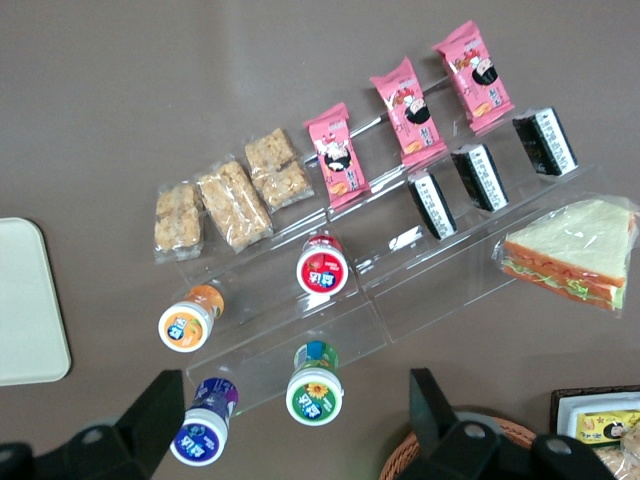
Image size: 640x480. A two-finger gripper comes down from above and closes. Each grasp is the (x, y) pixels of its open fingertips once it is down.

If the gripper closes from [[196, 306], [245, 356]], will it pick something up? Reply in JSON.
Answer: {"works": false, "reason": "finger_hits_object"}

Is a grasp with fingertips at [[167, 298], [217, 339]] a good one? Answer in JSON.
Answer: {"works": true}

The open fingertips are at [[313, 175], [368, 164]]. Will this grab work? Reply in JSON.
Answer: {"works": true}

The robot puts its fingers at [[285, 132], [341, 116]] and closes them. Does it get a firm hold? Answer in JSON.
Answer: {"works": false, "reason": "finger_hits_object"}

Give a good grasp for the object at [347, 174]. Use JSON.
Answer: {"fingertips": [[313, 169], [361, 152]]}

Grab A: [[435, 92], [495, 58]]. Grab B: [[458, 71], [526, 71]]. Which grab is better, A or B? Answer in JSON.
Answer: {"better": "A", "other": "finger_hits_object"}

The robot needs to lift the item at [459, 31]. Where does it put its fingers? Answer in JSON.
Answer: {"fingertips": [[436, 86], [503, 81]]}

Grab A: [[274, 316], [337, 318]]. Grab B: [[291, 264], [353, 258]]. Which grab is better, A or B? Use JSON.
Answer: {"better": "B", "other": "misses"}

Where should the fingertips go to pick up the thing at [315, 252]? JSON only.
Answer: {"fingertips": [[290, 264], [355, 266]]}

